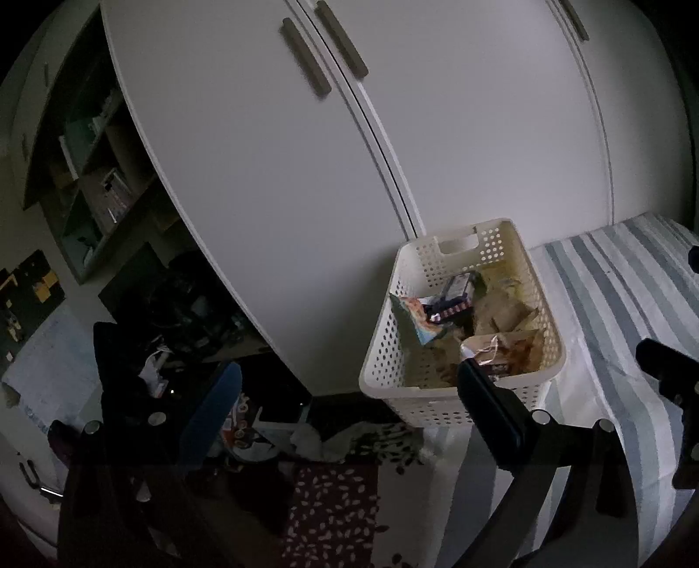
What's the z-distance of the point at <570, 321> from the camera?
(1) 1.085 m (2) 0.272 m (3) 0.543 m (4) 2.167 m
2
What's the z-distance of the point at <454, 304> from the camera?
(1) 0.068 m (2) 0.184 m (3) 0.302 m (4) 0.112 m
3
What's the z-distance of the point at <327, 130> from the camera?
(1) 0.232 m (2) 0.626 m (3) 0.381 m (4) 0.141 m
3
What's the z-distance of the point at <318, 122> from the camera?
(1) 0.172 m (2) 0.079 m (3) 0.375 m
3
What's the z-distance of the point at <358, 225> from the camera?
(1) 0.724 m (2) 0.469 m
2
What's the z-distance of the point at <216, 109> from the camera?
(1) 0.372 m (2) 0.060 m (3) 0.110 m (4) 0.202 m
1
